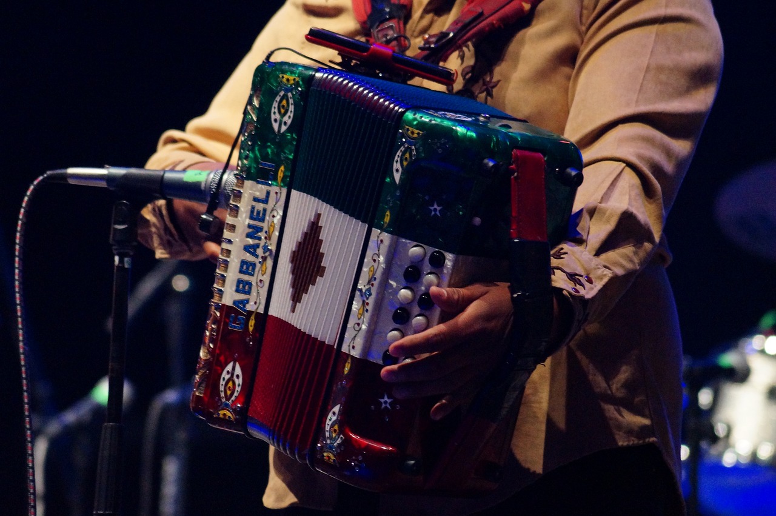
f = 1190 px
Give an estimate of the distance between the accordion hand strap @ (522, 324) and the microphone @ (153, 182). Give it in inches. Estimated: 14.4 in.
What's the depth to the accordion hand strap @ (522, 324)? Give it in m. It's roughly 0.844 m from the lens.
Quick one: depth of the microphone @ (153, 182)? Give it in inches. About 40.2 in.
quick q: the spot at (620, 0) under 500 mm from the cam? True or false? False.
